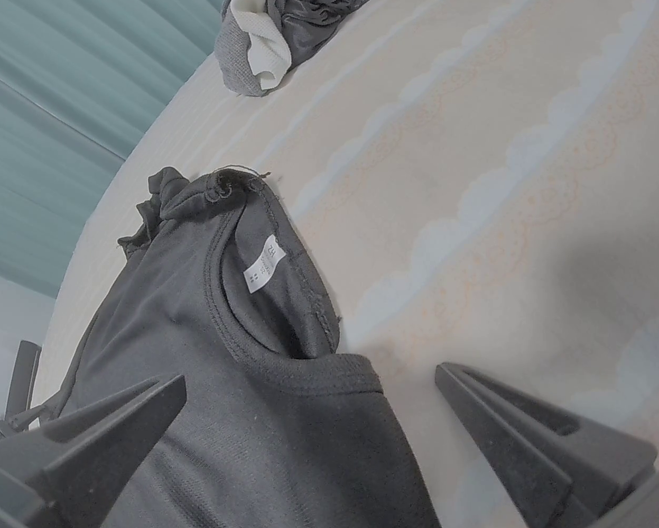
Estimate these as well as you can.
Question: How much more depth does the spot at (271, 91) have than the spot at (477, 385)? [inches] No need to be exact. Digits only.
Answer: 7

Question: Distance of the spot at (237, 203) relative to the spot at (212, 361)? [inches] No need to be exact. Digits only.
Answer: 4

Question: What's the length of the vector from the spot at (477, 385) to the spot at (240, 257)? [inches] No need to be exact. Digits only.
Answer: 5

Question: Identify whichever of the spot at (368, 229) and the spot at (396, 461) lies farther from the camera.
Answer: spot at (368, 229)

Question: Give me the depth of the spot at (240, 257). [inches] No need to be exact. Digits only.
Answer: 6

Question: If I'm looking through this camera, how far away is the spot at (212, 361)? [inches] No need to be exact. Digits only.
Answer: 6

